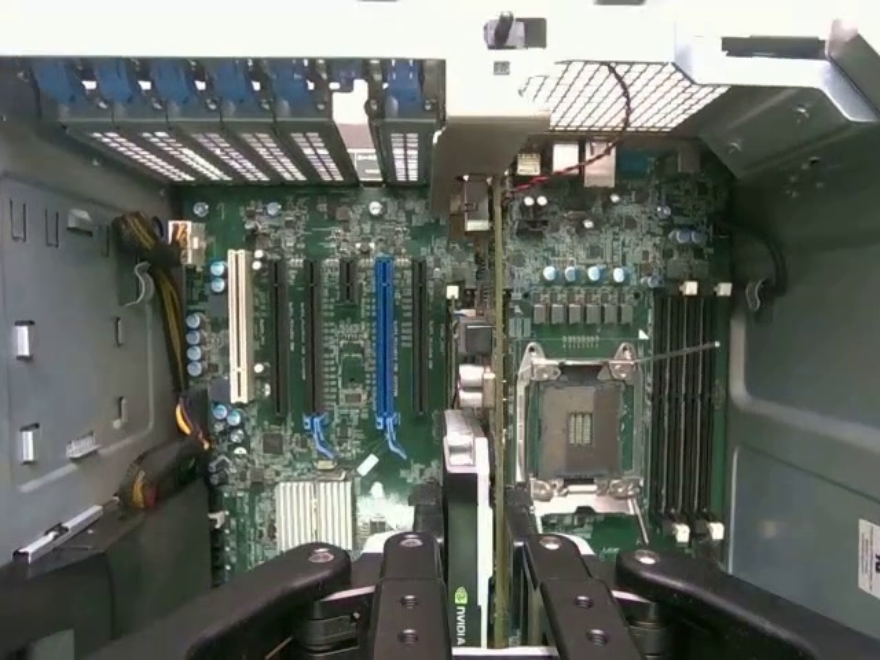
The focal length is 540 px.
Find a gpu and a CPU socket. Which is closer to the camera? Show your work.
Gpu: at (469, 473), depth ≈ 13.3 cm
CPU socket: at (578, 429), depth ≈ 32.3 cm
Depths: 13.3 < 32.3
Answer: gpu
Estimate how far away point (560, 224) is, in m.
0.319
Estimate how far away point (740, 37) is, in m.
0.184
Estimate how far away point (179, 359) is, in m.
0.306
